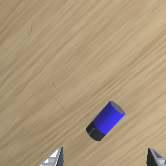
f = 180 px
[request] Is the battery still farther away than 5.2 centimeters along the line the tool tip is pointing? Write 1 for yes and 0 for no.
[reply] 1
